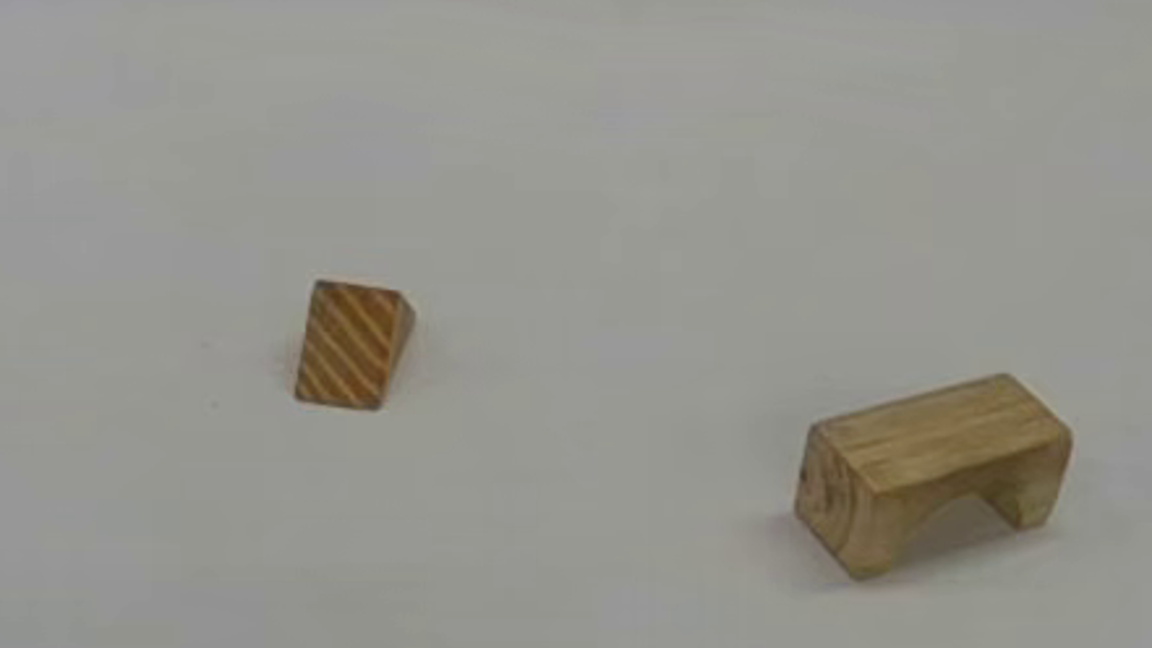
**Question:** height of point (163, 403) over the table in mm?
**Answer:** 0 mm

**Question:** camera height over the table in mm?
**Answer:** 285 mm

